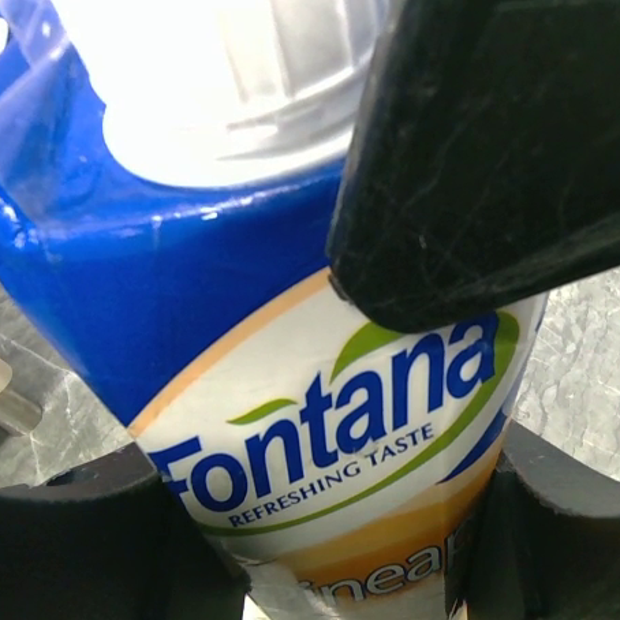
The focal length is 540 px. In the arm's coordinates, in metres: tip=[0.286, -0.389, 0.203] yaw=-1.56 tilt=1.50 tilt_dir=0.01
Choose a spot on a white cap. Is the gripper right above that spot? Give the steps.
White cap: pixel (227, 88)
Spot straight below the gripper: (378, 541)
Error right in the picture ~ -0.006 m
Error up in the picture ~ -0.028 m, after correcting for the viewing angle (in raw pixels, the point is above the landing spot)
Picture right, in the arm's axes = (cos(yaw), sin(yaw)) = (cos(-1.56), sin(-1.56)) = (0.011, -1.000)
Picture up, in the arm's axes = (-sin(yaw), cos(yaw)) = (1.000, 0.011)
Move = error right * picture right + error up * picture up = -0.006 * (0.011, -1.000) + (-0.028) * (1.000, 0.011) = (-0.028, 0.006) m
Goal = tip + move = (0.286, -0.389) + (-0.028, 0.006) = (0.258, -0.383) m
Distance to move = sqrt((-0.028)**2 + 0.006**2) = 0.029 m
Lined up (within 0.02 m)? 0.029 >= 0.02, so no
